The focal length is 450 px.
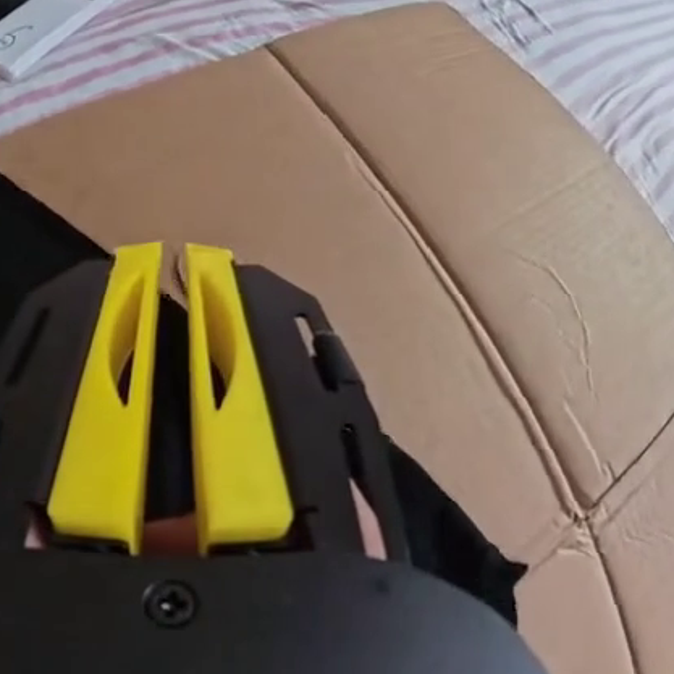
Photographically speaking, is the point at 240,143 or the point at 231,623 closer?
the point at 231,623

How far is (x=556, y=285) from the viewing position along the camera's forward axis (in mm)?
386

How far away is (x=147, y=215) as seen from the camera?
333 mm

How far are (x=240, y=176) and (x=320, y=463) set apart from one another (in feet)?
1.104

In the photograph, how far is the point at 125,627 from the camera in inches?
1.74

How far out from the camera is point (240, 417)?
0.077 m

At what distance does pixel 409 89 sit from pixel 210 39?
0.227 meters

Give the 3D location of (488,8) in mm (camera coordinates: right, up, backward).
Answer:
(260, 448, -557)

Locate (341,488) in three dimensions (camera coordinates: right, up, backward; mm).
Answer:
(2, -24, -72)

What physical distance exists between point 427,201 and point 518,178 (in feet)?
0.347

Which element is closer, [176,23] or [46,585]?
[46,585]

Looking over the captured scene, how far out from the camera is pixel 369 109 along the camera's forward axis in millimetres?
414

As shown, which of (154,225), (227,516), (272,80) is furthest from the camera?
(272,80)

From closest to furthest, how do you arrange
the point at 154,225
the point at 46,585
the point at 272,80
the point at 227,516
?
the point at 46,585, the point at 227,516, the point at 154,225, the point at 272,80

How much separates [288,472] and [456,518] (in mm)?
264

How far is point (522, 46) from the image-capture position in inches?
21.22

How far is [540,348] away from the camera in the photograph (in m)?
0.364

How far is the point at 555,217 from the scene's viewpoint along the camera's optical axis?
1.344 ft

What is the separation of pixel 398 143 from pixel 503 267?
146mm

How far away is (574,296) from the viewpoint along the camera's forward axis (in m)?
0.386

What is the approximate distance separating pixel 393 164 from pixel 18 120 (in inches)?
14.90

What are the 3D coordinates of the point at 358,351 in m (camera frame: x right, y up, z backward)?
(0.015, -0.010, -0.334)

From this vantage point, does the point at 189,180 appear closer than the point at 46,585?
No
